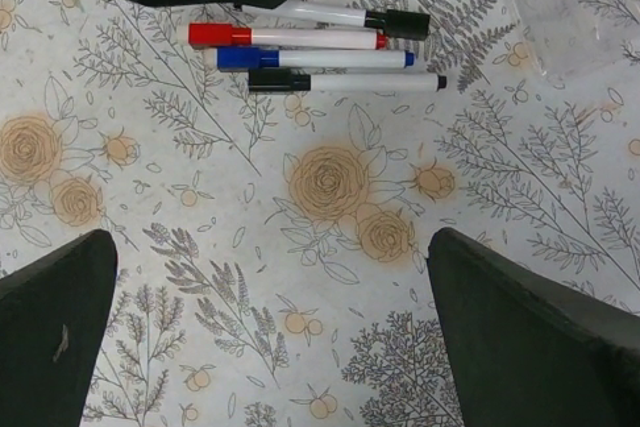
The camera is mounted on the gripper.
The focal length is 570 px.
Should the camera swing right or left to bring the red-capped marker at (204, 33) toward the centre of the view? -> Left
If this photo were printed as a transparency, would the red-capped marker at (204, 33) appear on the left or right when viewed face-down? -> Right
